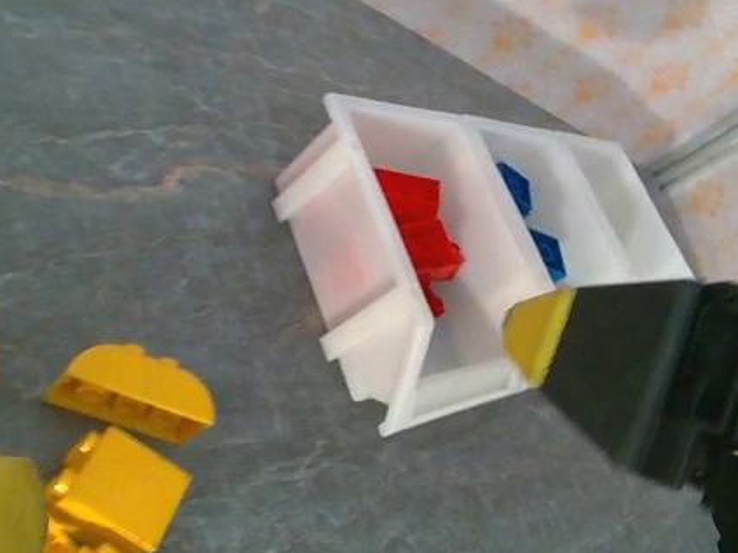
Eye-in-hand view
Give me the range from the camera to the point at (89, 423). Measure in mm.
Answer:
293 mm
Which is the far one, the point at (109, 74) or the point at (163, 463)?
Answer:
the point at (109, 74)
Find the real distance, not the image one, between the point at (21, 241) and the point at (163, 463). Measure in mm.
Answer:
123 mm
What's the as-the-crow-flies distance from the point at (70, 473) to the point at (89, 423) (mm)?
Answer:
42 mm
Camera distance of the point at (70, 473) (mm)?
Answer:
254 mm
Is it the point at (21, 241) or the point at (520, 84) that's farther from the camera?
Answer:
the point at (520, 84)
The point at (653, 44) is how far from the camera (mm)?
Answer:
744 mm
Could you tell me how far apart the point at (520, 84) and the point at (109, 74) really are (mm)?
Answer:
509 mm
